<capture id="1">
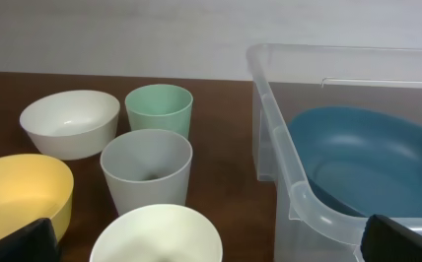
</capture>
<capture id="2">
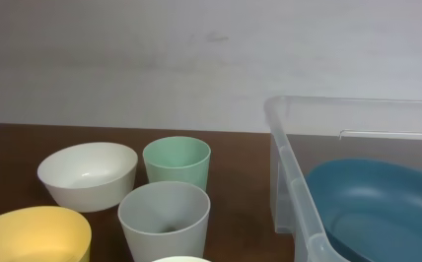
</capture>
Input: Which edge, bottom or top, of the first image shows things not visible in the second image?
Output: bottom
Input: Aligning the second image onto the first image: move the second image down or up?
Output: up
